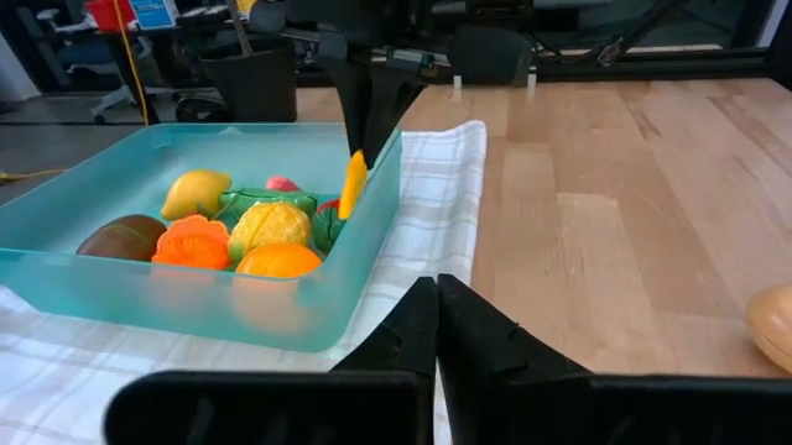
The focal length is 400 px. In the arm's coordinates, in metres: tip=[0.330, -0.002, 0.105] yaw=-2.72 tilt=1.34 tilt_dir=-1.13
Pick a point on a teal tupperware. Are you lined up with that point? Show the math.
Teal tupperware: at (186, 287)
Spot straight below the gripper: below the image
Error right in the image ≈ -0.129 m
Error up in the image ≈ 0.079 m
Image right, in the arm's axes = (cos(yaw), sin(yaw)) = (cos(-2.72), sin(-2.72)) = (-0.912, -0.409)
Image up, in the arm's axes = (-sin(yaw), cos(yaw)) = (0.409, -0.912)
Move = error right * image right + error up * image up = -0.129 * (-0.912, -0.409) + 0.079 * (0.409, -0.912) = (0.150, -0.019) m
New position = tip + move = (0.330, -0.002) + (0.150, -0.019) = (0.480, -0.021) m
Distance to move = sqrt(0.150^2 + (-0.019)^2) = 0.151 m
Lined up (within 0.02 m)? 0.151 >= 0.02, so no
